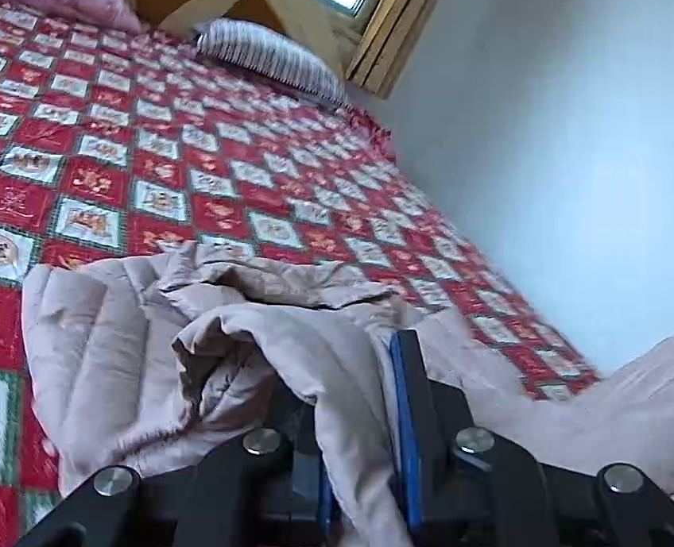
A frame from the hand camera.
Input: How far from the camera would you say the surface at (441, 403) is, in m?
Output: 0.09 m.
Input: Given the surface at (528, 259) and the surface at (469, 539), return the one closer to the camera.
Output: The surface at (469, 539).
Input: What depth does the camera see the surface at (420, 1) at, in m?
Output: 1.95 m.
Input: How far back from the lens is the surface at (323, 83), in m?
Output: 1.73 m.
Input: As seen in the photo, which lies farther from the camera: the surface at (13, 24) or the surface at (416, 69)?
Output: The surface at (416, 69).
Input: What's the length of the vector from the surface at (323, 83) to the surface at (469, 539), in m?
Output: 1.83 m.
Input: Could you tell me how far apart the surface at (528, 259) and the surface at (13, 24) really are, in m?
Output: 2.01 m.
